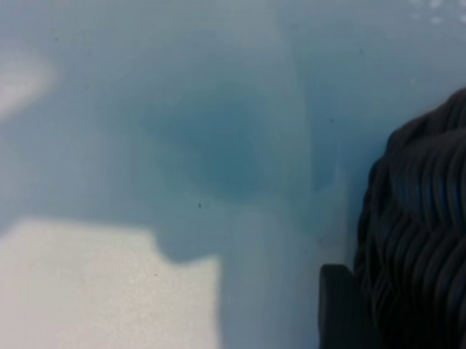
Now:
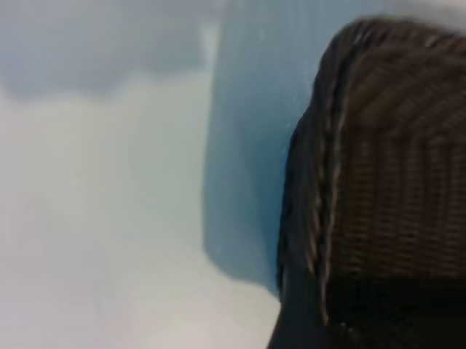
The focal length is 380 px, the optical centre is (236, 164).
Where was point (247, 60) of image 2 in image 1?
out of view
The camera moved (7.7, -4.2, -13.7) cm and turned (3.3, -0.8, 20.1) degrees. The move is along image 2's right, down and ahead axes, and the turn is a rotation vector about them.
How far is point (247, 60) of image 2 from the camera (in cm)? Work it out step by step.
Same point in image 1: out of view, so can't triangulate
Depth ~ 19.1 cm
